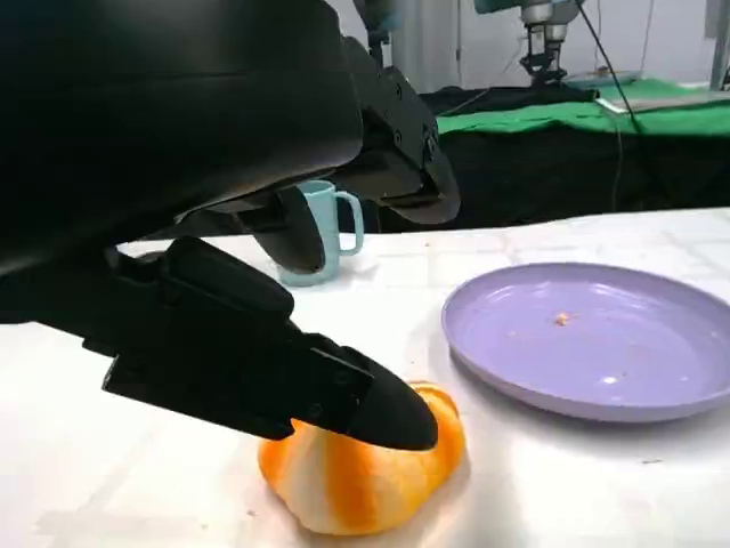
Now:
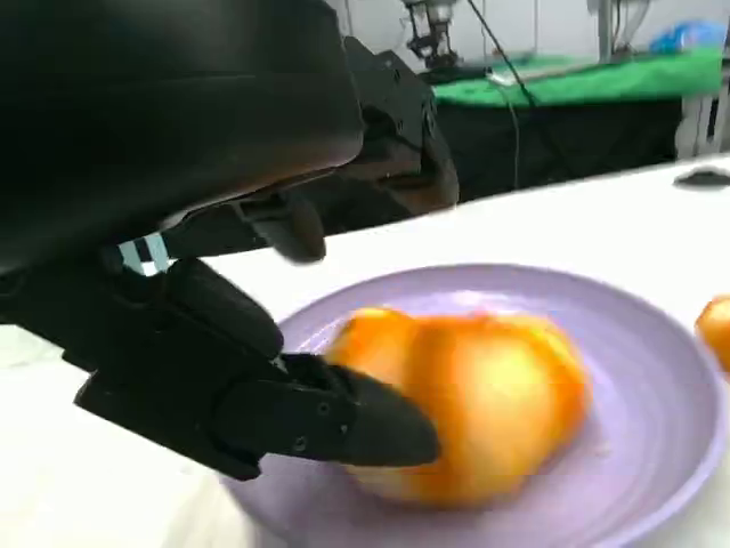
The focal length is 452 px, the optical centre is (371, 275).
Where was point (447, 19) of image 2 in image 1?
[561, 39]
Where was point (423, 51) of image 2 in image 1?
[534, 68]
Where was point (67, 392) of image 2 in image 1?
[300, 313]
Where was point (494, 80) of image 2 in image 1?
[604, 105]
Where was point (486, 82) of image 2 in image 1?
[597, 107]
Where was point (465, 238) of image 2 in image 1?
[579, 245]
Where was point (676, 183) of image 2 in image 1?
out of view
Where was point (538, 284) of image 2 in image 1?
[647, 284]
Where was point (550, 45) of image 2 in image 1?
[657, 68]
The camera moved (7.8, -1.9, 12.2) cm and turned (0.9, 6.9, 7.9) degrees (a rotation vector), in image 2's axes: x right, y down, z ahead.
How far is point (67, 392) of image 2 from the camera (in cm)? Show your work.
Same point in image 1: (300, 313)
Lens distortion: small
With the camera's turn undone = (300, 313) rotated by (-0.9, -6.9, -7.9) degrees = (250, 335)
Shift in x = 250 − 67 = 183 px
Pixels from centre = 250 − 371 = -121 px
Depth = (focal length × move right − pixels from centre × move ahead) ÷ shift = (452 × 7.8 − (-121) × 12.2) ÷ 183 = (3525.6 − (-1476.2)) ÷ 183 = 5001.8 ÷ 183 = 27.3 cm
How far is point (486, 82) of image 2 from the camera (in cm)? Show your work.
Same point in image 1: (597, 107)
Lens distortion: small
With the camera's turn undone = (597, 107) rotated by (-0.9, -6.9, -7.9) degrees = (509, 98)
Shift in x = 509 − 486 = 23 px
Pixels from centre = 509 − 371 = 138 px
Depth = (focal length × move right − pixels from centre × move ahead) ÷ shift = (452 × 7.8 − 138 × 12.2) ÷ 23 = (3525.6 − 1683.6) ÷ 23 = 1842 ÷ 23 = 80.1 cm
